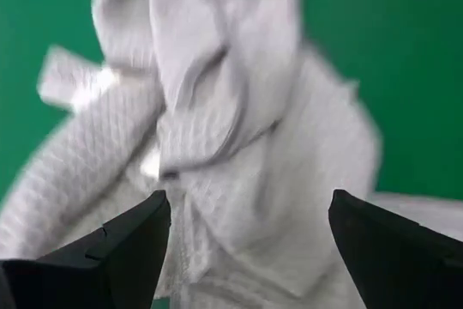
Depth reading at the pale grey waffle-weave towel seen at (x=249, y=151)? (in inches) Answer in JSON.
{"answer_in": 7.2}
